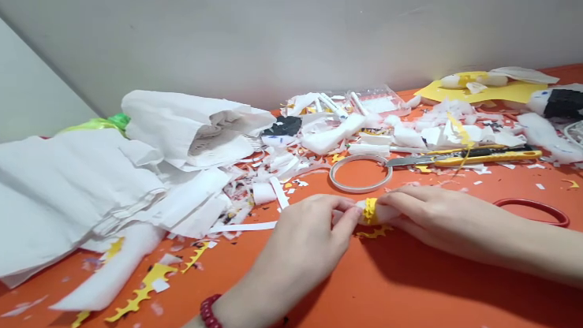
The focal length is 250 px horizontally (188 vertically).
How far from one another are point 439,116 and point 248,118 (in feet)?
1.109

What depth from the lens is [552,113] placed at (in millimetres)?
276

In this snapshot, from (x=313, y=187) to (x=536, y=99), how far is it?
1.207 feet

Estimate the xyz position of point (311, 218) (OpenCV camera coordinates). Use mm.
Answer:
(16, 52, 186)

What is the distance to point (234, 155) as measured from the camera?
0.421m

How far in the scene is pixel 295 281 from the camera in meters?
0.159

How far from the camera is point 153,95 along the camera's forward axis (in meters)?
0.464

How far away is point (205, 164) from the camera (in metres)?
0.395

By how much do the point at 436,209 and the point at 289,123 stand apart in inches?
13.61

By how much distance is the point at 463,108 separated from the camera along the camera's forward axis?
36.8 cm

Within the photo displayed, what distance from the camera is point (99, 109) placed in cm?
64.8

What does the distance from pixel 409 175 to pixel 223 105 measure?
29.4cm

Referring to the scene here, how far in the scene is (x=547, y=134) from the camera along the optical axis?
252 mm

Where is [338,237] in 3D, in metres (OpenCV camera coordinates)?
(0.038, 0.076, 0.195)

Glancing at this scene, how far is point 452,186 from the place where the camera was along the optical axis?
26.1 centimetres

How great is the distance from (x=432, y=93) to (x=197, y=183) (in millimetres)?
460

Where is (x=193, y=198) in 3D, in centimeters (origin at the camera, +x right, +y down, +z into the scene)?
(-11.3, 5.5, 33.8)
